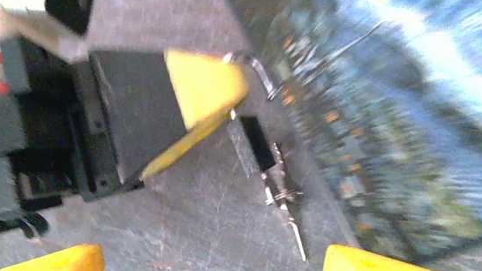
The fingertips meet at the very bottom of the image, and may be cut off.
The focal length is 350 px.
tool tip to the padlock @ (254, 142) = 0.083 m
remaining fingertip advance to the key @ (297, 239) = 0.077 m
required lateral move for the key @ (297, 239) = right
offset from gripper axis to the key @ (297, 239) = right: 0.046 m, down: 0.064 m
